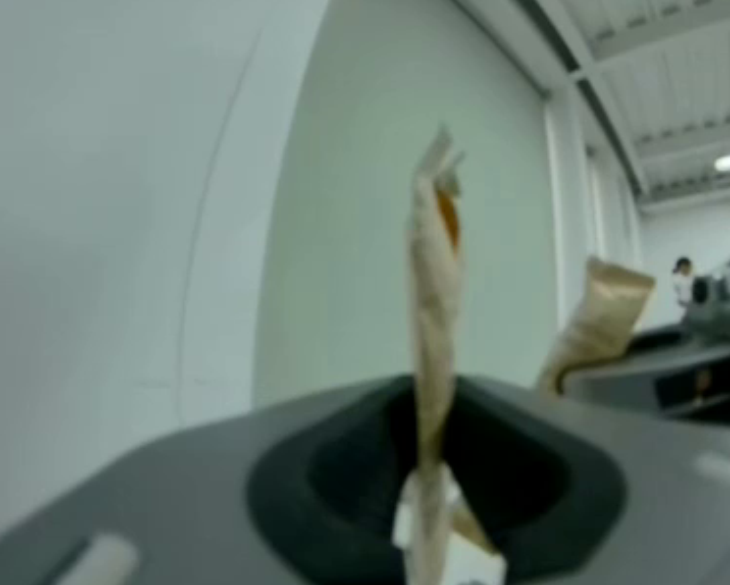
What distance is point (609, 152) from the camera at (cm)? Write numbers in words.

One hundred eighty-three centimetres.

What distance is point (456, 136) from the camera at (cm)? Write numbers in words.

Ninety centimetres.

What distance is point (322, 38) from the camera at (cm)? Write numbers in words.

Sixty-one centimetres.

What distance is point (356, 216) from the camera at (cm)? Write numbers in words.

Sixty-nine centimetres.

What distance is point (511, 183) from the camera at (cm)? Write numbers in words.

One hundred twelve centimetres.

